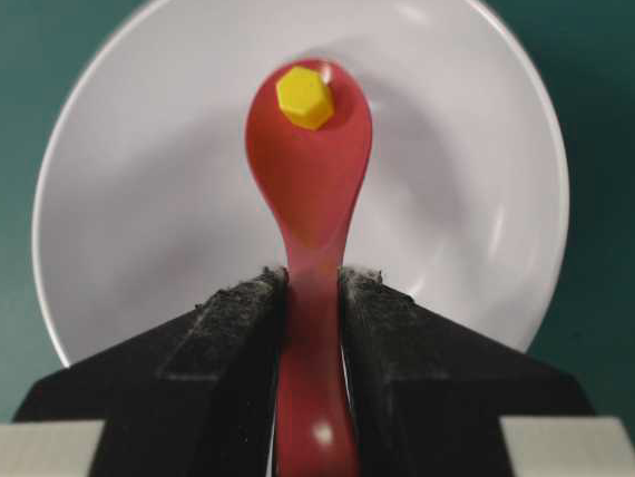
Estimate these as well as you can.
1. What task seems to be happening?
Moving a small piece with a spoon
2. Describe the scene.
A dark two-fingered gripper holds a red spoon with a small yellow hexagonal piece on it. Behind the spoon is a round white dish on a dark green surface.
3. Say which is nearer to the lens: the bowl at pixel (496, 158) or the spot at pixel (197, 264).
bowl at pixel (496, 158)
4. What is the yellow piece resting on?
The red spoon
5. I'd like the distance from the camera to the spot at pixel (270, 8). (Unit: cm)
22.3
